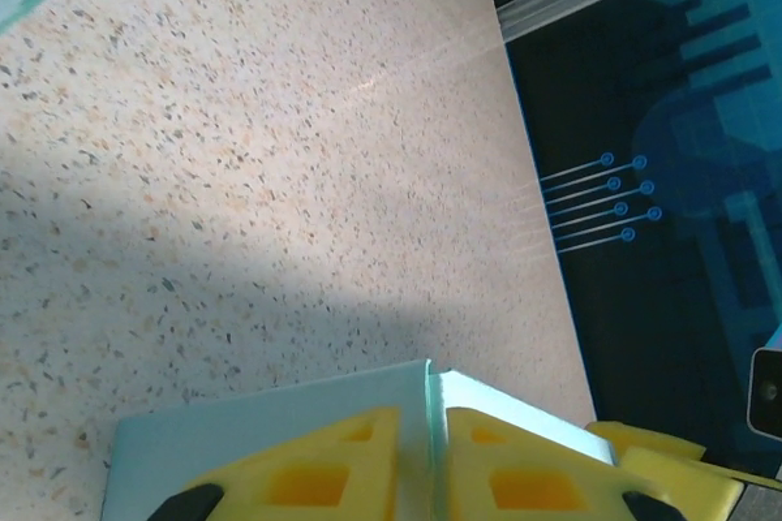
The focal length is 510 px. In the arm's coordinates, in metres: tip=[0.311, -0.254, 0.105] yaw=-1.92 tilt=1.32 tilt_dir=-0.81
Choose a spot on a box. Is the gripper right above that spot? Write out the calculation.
Box: pixel (434, 394)
Going straight down, the gripper lands at: (187, 464)
Gap right in the picture ~ 0.001 m
Gap up in the picture ~ 0.008 m
Picture right, in the arm's axes = (cos(yaw), sin(yaw)) = (cos(-1.92), sin(-1.92)) = (-0.342, -0.940)
Picture up, in the arm's axes = (-sin(yaw), cos(yaw)) = (0.940, -0.342)
Move = gap right * picture right + gap up * picture up = 0.001 * (-0.342, -0.940) + 0.008 * (0.940, -0.342) = (0.007, -0.004) m
Goal = tip + move = (0.311, -0.254) + (0.007, -0.004) = (0.318, -0.258) m
Distance to move = sqrt(0.007**2 + (-0.004)**2) = 0.008 m
Lined up (within 0.02 m)? 0.008 < 0.02, so yes
